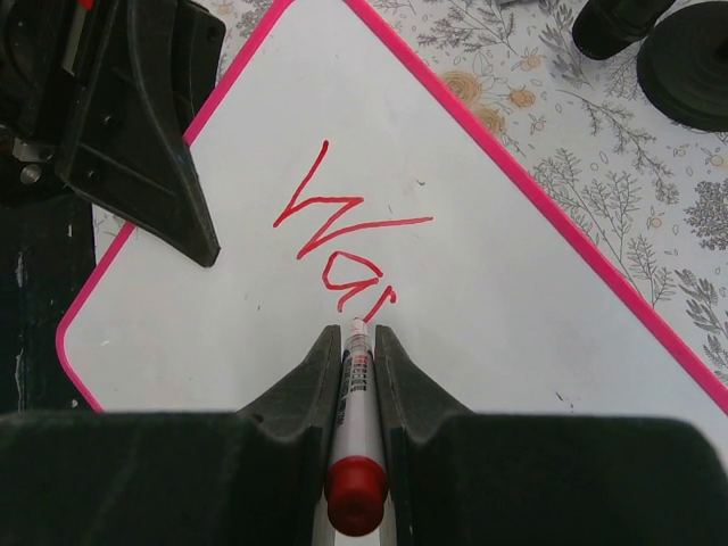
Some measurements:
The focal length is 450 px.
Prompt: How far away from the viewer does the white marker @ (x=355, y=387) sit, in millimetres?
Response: It's roughly 106 mm from the lens.

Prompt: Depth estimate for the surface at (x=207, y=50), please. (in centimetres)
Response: Roughly 21.8 cm from the viewpoint.

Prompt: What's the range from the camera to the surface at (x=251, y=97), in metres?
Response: About 0.195 m.

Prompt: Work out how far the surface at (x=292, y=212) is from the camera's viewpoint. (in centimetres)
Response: 20.0 cm.

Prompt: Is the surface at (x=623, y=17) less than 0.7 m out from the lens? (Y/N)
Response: Y.

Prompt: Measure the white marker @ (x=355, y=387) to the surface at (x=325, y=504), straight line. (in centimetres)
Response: 3.1 cm

